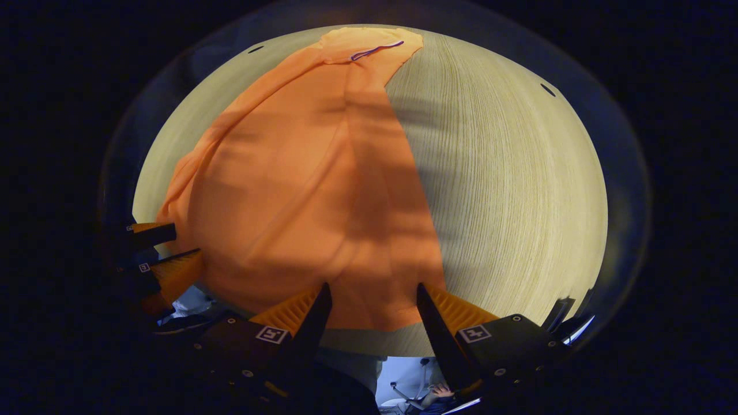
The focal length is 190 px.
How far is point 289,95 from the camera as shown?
149mm

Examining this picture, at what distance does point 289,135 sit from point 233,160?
69 millimetres

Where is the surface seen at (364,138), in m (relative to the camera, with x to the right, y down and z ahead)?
(-0.005, -0.072, 0.147)

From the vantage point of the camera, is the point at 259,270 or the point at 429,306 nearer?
the point at 429,306

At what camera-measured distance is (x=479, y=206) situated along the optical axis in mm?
140

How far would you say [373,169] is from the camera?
0.474ft

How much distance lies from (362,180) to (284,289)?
4.87 inches

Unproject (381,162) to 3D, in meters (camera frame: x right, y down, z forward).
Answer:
(0.009, -0.046, 0.145)

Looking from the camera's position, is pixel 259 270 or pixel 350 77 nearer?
pixel 259 270

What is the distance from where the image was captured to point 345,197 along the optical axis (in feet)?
0.470

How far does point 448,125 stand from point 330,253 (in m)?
0.171

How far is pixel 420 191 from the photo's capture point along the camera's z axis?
143mm

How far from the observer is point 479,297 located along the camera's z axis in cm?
12.9

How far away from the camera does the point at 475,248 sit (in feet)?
0.446

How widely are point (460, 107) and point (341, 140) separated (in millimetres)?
139

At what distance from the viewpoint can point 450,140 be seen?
149mm

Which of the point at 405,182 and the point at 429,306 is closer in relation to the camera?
the point at 429,306

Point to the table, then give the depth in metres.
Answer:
(519, 184), 0.140 metres
